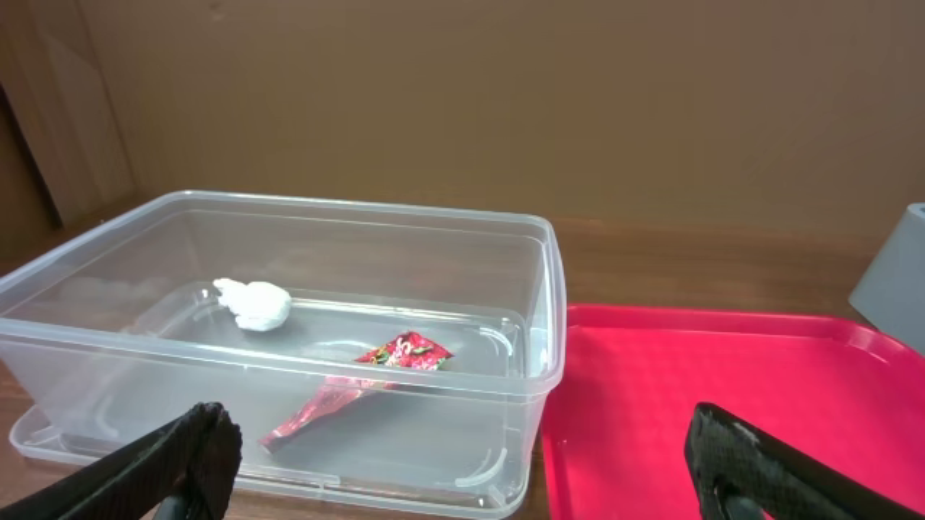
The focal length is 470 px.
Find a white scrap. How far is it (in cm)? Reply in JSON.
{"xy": [257, 302], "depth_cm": 38.1}
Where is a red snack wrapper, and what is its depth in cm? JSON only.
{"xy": [409, 353], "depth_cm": 35.0}
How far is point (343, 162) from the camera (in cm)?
59.5
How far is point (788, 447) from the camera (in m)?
0.07
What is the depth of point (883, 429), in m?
0.32
